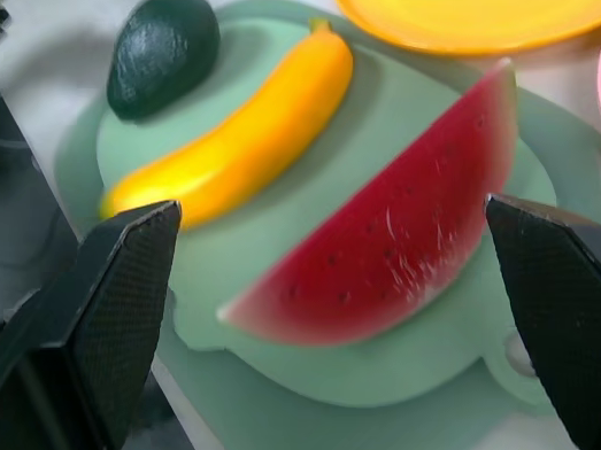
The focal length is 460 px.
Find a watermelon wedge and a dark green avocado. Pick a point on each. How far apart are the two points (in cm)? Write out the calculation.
Watermelon wedge: pixel (395, 246), depth ≈ 15.5 cm
Dark green avocado: pixel (166, 53), depth ≈ 27.3 cm
Offset across the image ≈ 14.9 cm
Depth offset = 27.3 - 15.5 = 11.8 cm
Straight-line distance = √(offset across the image² + depth offset²) = √(14.9² + 11.8²) = 19.0 cm
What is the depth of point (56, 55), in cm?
40.6
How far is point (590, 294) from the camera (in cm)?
6.6
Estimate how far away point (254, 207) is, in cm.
24.2
